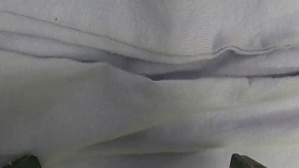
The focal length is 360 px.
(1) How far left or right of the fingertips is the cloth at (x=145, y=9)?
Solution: 0.005 m right.
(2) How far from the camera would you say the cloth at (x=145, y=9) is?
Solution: ~0.136 m.
